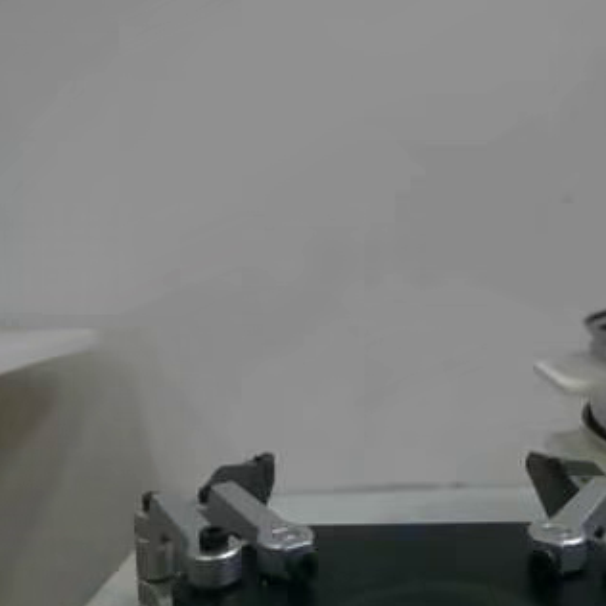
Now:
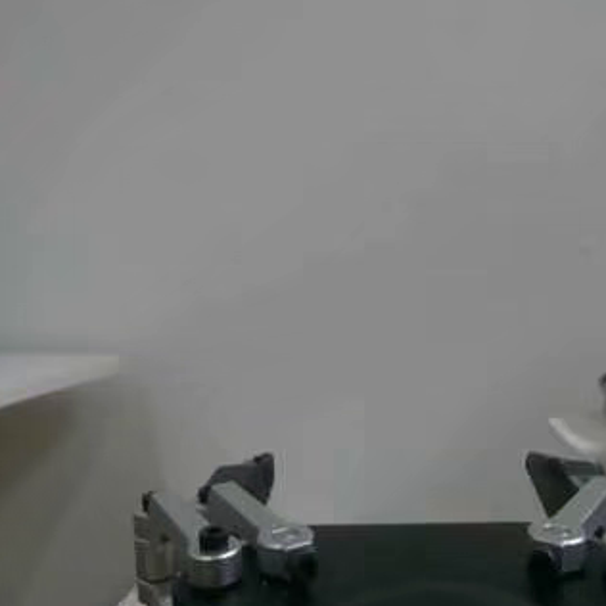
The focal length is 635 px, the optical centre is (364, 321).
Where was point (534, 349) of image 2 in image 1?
[517, 301]
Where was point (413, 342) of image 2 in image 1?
[395, 300]
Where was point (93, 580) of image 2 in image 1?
[86, 557]
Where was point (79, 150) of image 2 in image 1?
[41, 120]
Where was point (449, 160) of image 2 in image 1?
[423, 111]
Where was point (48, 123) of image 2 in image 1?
[7, 94]
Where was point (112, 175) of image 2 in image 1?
[77, 144]
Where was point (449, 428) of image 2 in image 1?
[436, 385]
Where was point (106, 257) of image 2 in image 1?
[77, 230]
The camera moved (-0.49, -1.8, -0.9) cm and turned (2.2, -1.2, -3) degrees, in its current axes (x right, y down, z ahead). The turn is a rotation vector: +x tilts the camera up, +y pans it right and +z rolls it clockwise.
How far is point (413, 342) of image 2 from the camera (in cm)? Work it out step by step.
Same point in image 1: (395, 300)
Lens distortion: small
With the camera's turn undone = (395, 300) rotated by (-2.2, 1.2, 3) degrees = (409, 326)
Disparity in y = 326 - 342 = -16 px
Pixels from centre = 326 - 321 = 5 px
Depth = (focal length * move down - pixels from centre * move ahead) / disparity = (635 * (-1.8) - 5 * (-0.9)) / (-16) = (-1143 - (-4.5)) / (-16) = -1138.5 / (-16) = 71.2 cm
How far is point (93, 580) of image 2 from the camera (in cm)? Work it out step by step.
Same point in image 1: (86, 557)
Lens distortion: small
With the camera's turn undone = (86, 557) rotated by (-2.2, 1.2, 3) degrees = (85, 568)
Disparity in y = 568 - 580 = -12 px
Pixels from centre = 568 - 321 = 247 px
Depth = (focal length * move down - pixels from centre * move ahead) / disparity = (635 * (-1.8) - 247 * (-0.9)) / (-12) = (-1143 - (-222.3)) / (-12) = -920.7 / (-12) = 76.7 cm
